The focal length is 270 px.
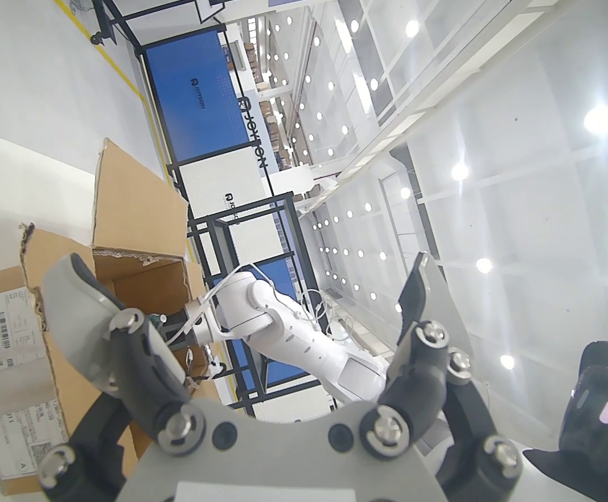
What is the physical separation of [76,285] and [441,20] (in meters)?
5.665

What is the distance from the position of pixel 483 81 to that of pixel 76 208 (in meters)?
5.817

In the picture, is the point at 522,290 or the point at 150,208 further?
the point at 522,290

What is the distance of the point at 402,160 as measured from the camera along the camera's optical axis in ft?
18.871

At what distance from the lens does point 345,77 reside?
208.38 inches

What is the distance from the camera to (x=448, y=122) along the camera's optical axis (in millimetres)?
4884

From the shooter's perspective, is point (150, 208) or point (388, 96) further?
point (388, 96)

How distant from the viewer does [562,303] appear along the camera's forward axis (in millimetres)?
4095

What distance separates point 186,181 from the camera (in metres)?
3.143

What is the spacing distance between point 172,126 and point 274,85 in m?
3.691

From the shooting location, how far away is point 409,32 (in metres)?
4.269

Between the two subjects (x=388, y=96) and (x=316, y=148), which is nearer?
(x=388, y=96)

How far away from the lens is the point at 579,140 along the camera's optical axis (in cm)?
373.8

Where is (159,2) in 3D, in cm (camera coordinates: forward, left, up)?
(254.9, 151.0, 261.1)

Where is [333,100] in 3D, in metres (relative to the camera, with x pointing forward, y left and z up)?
(5.941, -0.651, 3.315)

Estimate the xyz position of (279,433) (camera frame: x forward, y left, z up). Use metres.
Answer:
(0.061, 0.006, -0.041)

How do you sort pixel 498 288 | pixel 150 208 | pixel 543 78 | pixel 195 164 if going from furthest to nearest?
pixel 498 288
pixel 543 78
pixel 195 164
pixel 150 208

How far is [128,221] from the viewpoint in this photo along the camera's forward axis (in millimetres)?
332

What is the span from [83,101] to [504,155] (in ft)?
17.861

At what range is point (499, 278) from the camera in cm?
472.5

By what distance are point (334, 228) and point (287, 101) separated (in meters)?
3.284

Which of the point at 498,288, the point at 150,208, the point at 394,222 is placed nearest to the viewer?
the point at 150,208

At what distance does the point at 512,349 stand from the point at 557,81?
420.6cm
